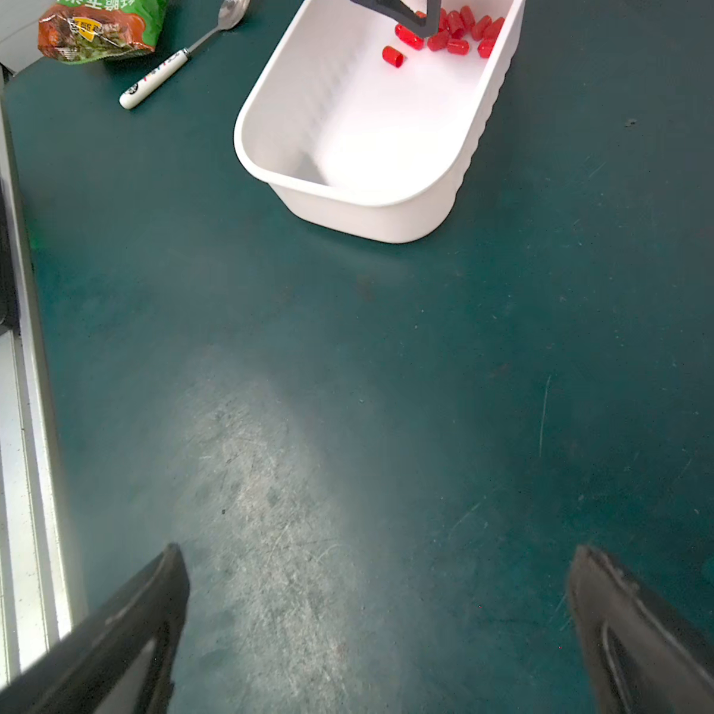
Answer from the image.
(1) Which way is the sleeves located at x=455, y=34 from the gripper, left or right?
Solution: Pretty sure it's right.
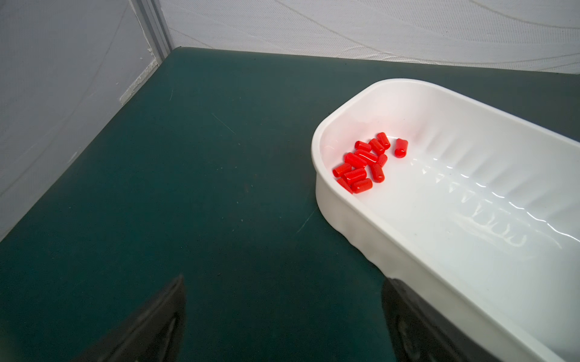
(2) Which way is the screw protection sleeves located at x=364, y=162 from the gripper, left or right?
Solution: Pretty sure it's right.
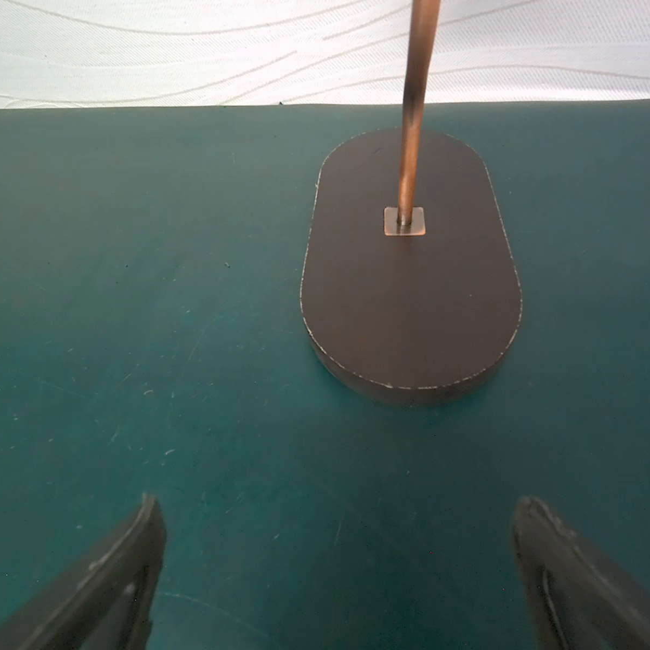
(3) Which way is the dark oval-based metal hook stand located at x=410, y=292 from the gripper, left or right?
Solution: Pretty sure it's right.
